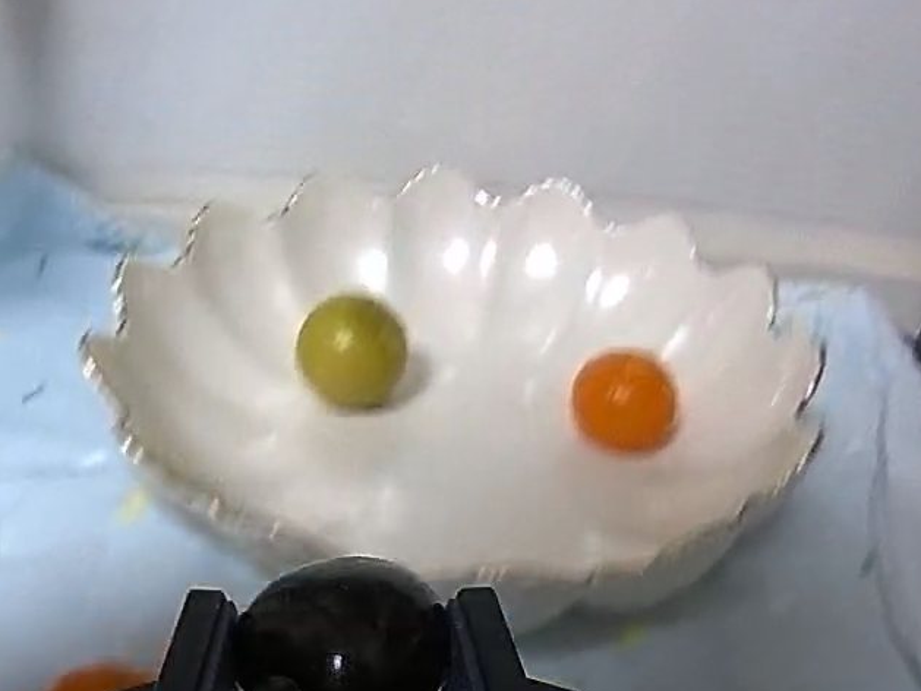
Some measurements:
Q: If the hand sits mid-frame, which side of it, left or right, has more room to spare because of the orange fruit near x=623, y=397?
A: left
Q: Suppose the picture is mirrored top-to-bottom. Is the green fruit near x=355, y=344 then to the right or left of the orange fruit near x=623, y=397?
A: left
